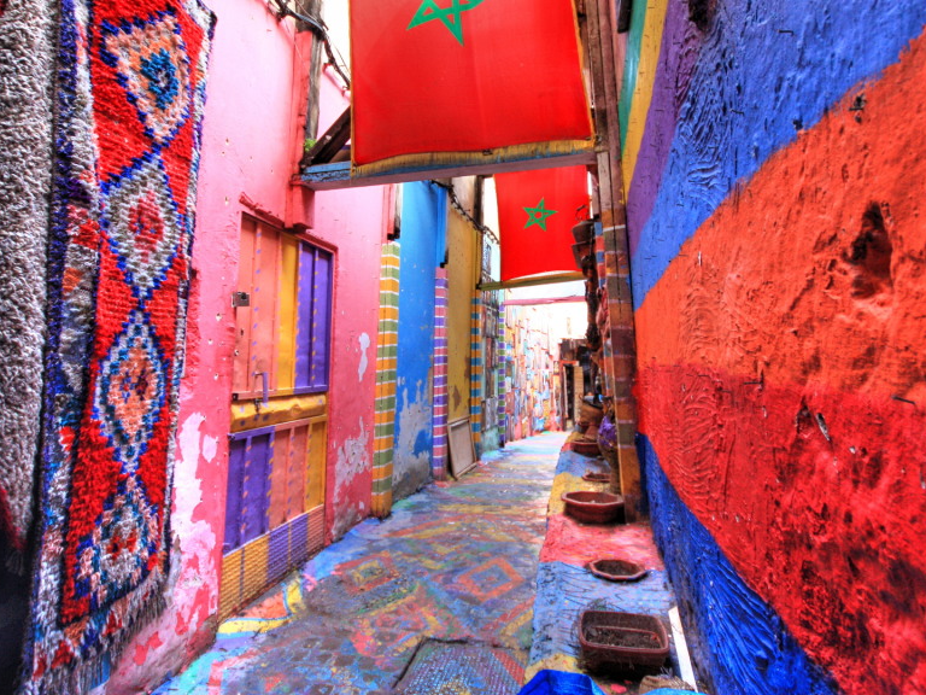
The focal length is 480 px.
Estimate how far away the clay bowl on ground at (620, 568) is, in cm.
201.6
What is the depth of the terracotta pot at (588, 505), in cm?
274.4
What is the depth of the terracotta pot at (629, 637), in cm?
145.3
